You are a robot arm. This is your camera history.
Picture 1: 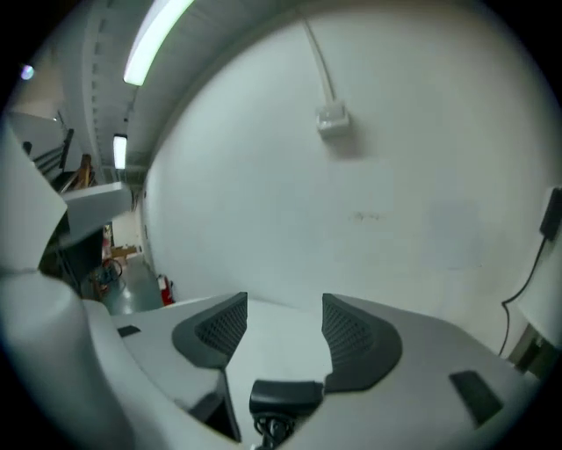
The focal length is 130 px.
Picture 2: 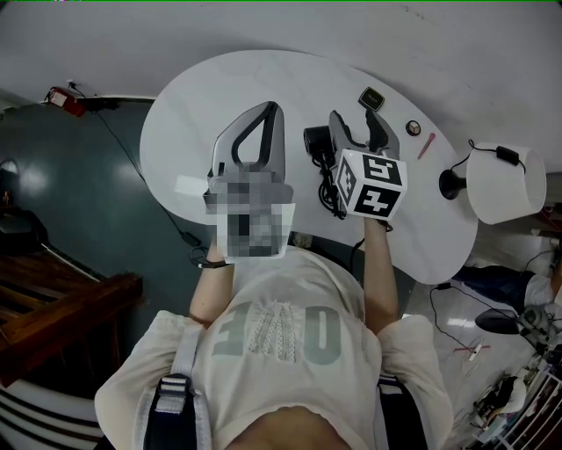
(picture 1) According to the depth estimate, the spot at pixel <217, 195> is 60 centimetres from the camera.
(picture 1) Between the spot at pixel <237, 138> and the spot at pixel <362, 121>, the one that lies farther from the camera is the spot at pixel <237, 138>.
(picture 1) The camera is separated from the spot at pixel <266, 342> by 30 centimetres.
